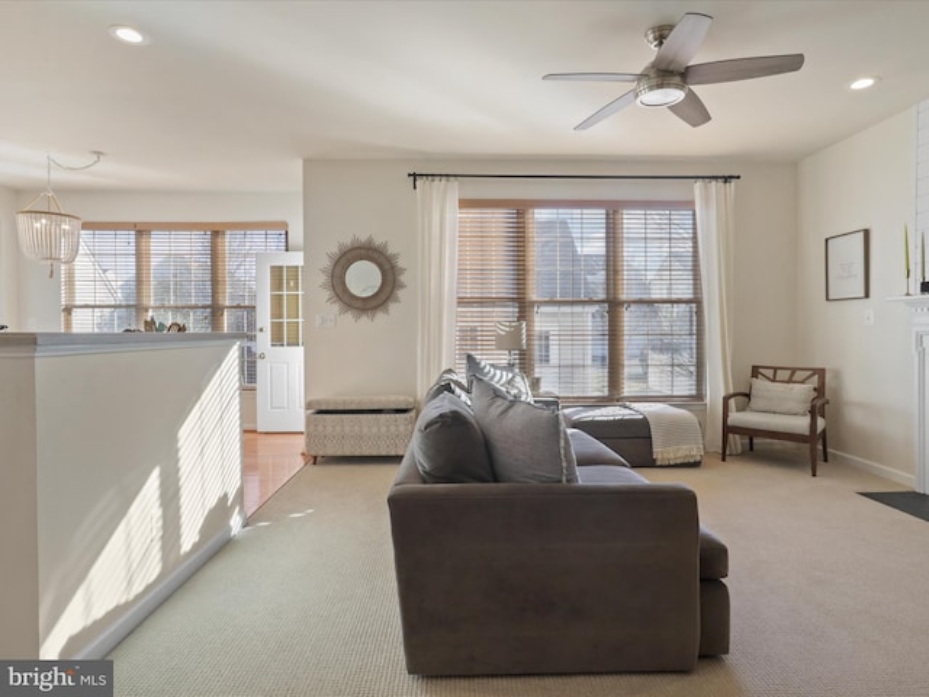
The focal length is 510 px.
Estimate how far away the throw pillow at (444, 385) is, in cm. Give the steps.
Endpoints: (424, 399), (470, 398)
True span ≈ 24.5 cm
Span in the image = sqrt((470 - 424)^2 + (399 - 398)^2) = 46 px
Depth = focal length * true span / span in the image = 510 * 24.5 / 46 = 271.6 cm
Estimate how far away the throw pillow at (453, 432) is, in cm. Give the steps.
Endpoints: (448, 392), (448, 483)
True span ≈ 32.0 cm
Span in the image = 483 - 392 = 91 px
Depth = focal length * true span / span in the image = 510 * 32.0 / 91 = 179.3 cm
